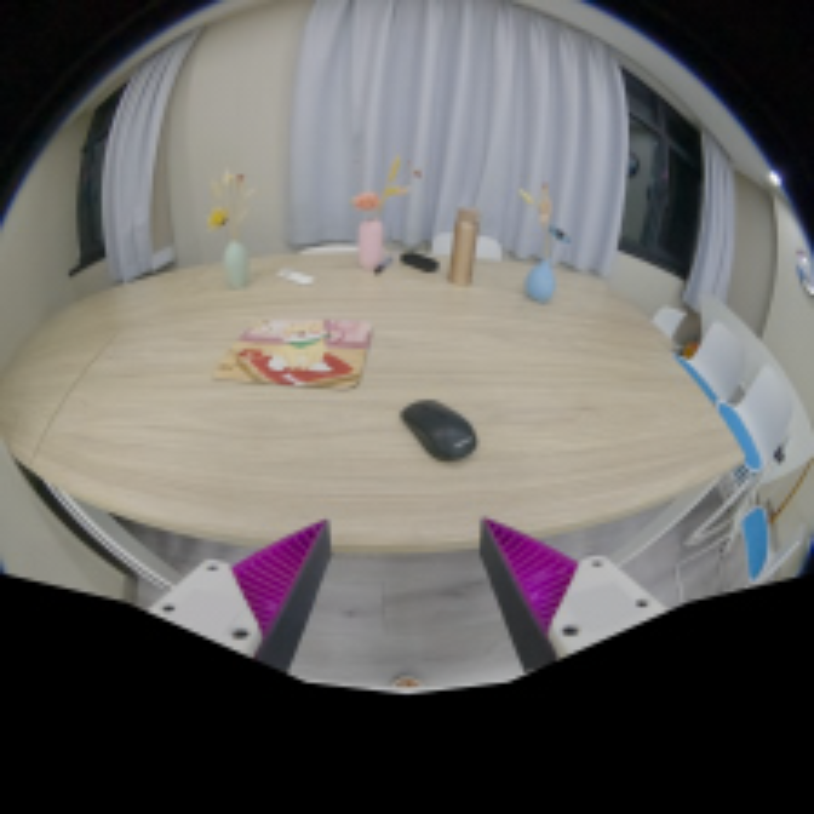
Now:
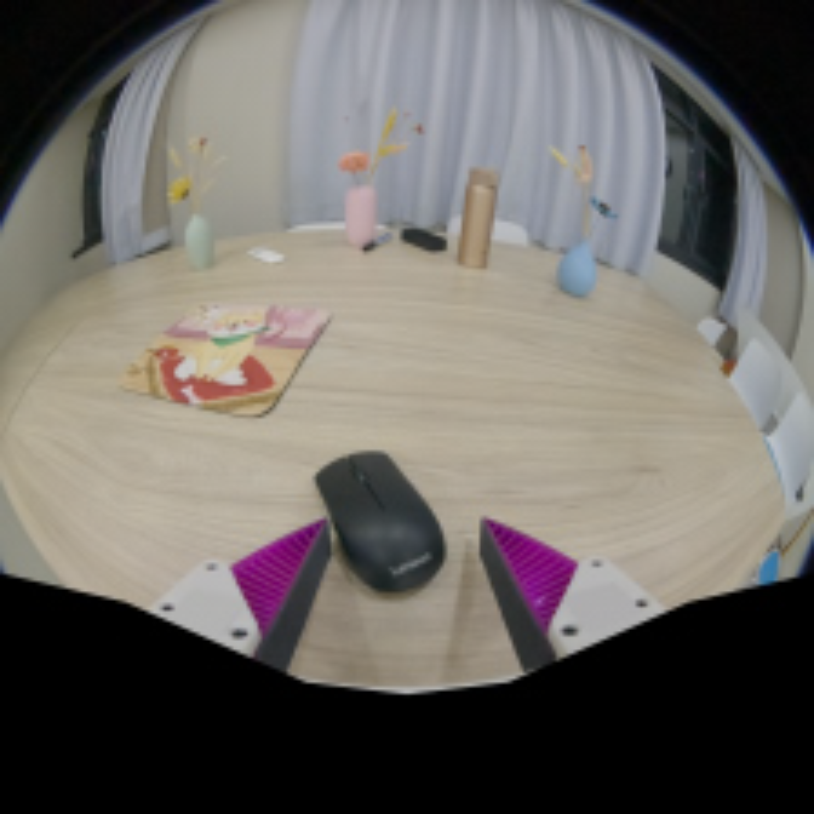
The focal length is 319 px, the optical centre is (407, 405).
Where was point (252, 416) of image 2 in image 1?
[347, 388]
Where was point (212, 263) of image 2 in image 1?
[247, 283]
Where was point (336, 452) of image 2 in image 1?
[407, 401]
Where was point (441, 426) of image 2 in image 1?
[460, 388]
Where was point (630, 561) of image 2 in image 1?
[580, 455]
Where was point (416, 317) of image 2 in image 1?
[430, 326]
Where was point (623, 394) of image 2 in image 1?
[571, 368]
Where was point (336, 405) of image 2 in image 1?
[397, 380]
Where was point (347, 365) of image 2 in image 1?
[396, 357]
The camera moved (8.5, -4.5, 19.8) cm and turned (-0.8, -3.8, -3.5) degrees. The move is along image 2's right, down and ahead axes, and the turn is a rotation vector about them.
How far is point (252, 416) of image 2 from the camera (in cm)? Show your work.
Same point in image 1: (347, 388)
Lens distortion: too large to triangulate
Depth ~ 26.5 cm
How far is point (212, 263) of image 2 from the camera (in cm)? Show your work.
Same point in image 1: (247, 283)
Lens distortion: too large to triangulate
Depth ~ 58.4 cm
